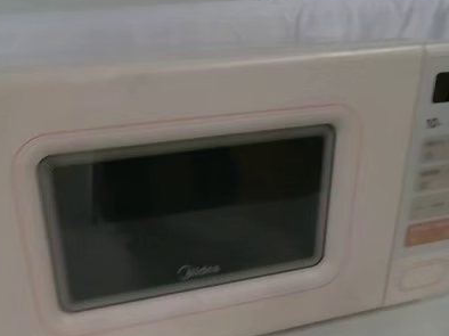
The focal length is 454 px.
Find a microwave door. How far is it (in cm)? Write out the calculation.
Pixel: (180, 221)
Endpoints: (48, 235), (326, 202)
Apparent size = √((326 − 48)² + (235 − 202)²) = 280 px
Real size ≈ 22.5 cm
Depth = focal length × real size ÷ apparent size = 454 × 22.5 ÷ 280 = 36.5 cm
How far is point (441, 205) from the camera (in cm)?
40.0
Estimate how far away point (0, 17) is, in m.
0.57
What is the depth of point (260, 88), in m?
0.31
